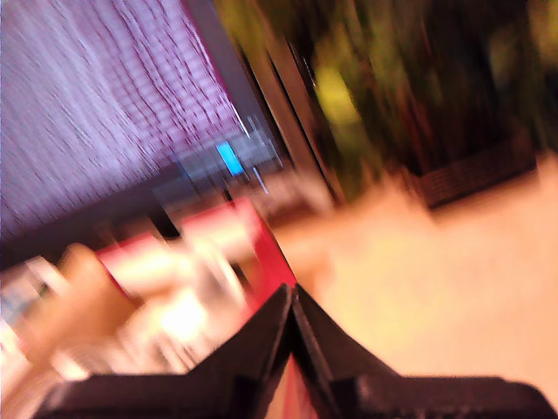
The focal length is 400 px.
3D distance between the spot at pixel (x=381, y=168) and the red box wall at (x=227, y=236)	25 centimeters
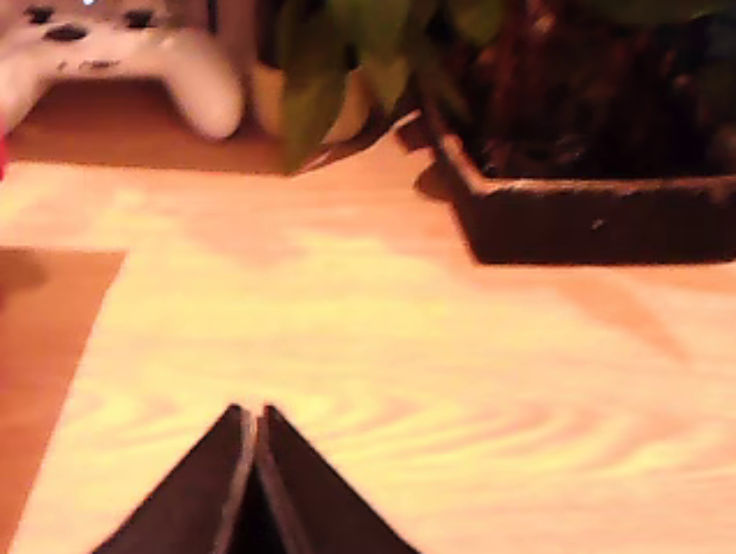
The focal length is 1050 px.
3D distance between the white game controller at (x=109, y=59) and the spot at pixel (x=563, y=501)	36 centimeters
